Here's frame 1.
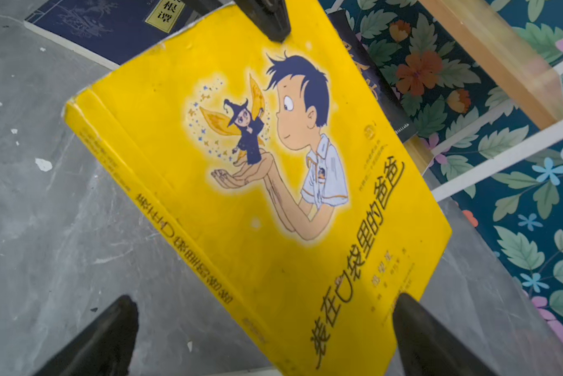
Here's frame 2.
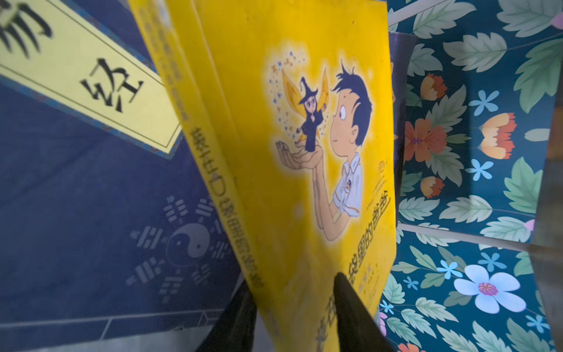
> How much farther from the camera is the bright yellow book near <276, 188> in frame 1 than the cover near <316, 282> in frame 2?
41 mm
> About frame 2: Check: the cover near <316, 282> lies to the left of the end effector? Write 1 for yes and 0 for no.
0
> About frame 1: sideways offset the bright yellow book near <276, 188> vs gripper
right: 9 mm
